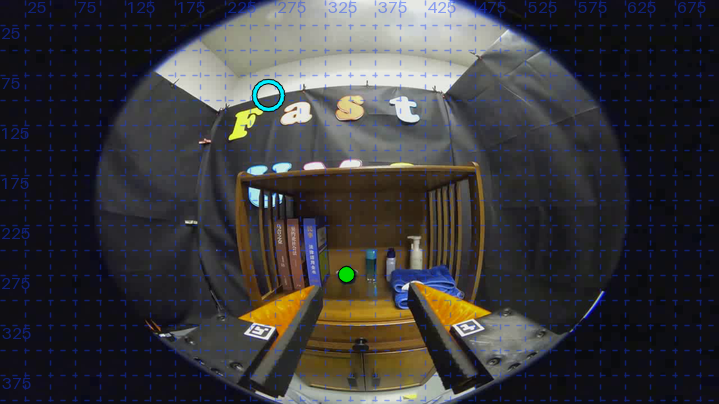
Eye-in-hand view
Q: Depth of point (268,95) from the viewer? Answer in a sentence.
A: The image puts point (268,95) at a depth of 110.7 cm.
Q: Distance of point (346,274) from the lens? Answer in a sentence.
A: Point (346,274) is at a depth of 56.9 cm.
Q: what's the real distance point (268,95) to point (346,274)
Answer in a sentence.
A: Taking depth into account, point (268,95) and point (346,274) are 164.9 cm apart.
